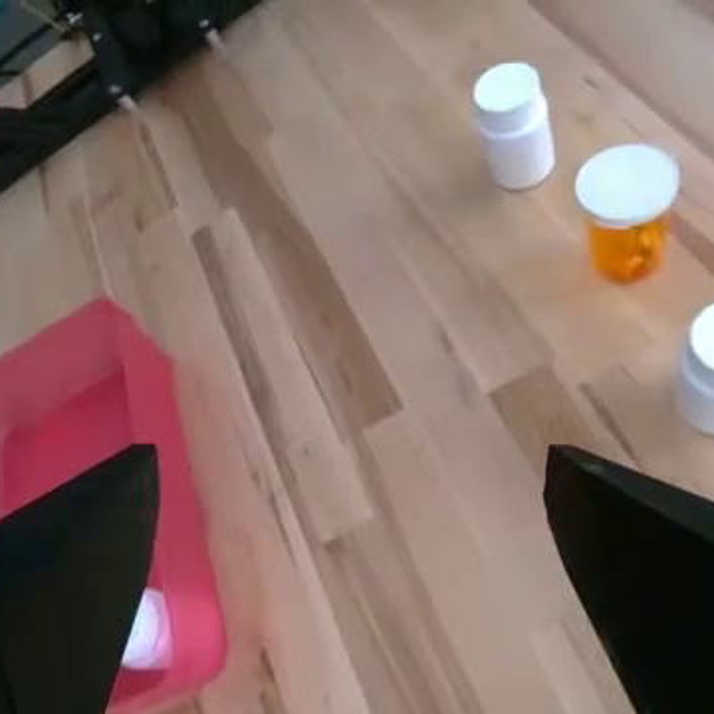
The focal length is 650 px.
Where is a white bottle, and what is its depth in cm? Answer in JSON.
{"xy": [512, 108], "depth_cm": 35.3}
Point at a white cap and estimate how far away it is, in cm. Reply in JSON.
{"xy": [627, 177], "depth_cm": 31.1}
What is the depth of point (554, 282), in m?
0.38
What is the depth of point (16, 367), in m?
0.47
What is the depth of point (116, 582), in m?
0.09
